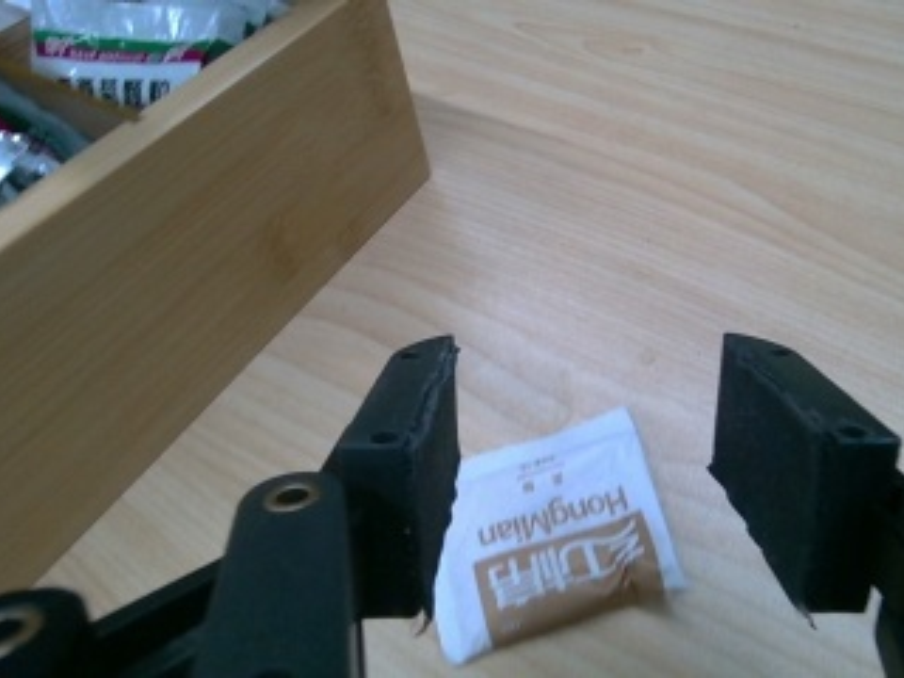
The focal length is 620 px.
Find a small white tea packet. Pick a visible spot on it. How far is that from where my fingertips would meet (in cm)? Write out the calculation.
Where the fingertips would meet: at (584, 374), depth ≈ 11.2 cm
Small white tea packet: at (552, 549), depth ≈ 14.9 cm
Forward = object depth - fingertip depth = 14.9 - 11.2 = 3.7 cm
Right of the fingertips ≈ -0.5 cm
Down from the fingertips ≈ 4.5 cm
Distance = sqrt(forward^2 + right^2 + down^2) = sqrt(3.7^2 + (-0.5)^2 + 4.5^2) = 5.8 cm
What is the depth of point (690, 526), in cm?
15.6
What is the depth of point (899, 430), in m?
0.166
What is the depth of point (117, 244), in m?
0.141
